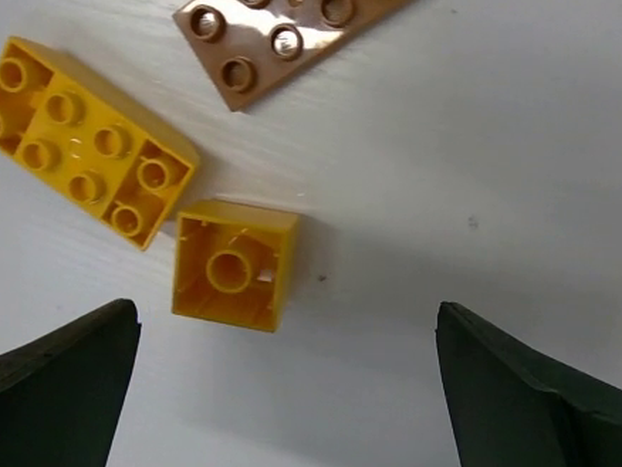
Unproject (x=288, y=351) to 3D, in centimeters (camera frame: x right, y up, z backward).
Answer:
(-0.7, -4.0, -18.6)

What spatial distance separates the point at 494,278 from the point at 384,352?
0.042 metres

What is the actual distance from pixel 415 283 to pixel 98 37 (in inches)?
4.82

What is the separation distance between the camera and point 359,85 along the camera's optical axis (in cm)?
16.1

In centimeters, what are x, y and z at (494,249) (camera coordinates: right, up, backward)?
(5.5, -0.5, -16.8)

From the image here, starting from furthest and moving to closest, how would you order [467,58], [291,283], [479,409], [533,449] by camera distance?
[291,283] > [467,58] > [479,409] > [533,449]

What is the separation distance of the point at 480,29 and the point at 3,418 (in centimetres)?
14.4

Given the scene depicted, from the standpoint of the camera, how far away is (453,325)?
13.3 cm

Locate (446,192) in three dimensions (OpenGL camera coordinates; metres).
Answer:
(0.040, 0.012, -0.166)

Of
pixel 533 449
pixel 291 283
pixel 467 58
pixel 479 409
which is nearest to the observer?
pixel 533 449

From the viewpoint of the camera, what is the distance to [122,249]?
0.185 meters

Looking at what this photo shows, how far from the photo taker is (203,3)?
15.2 cm

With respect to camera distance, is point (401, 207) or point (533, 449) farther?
point (401, 207)

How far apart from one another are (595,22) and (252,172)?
0.341 feet

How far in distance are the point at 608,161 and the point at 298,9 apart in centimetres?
9.6

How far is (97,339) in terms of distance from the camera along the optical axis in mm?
122

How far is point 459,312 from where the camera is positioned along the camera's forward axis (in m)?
0.133

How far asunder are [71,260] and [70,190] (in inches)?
1.50

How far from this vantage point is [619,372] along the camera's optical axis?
17.2 cm

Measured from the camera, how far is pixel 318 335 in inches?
7.21

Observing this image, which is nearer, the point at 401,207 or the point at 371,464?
the point at 401,207

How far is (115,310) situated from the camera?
5.34 inches

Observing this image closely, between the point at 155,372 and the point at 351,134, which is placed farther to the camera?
the point at 155,372
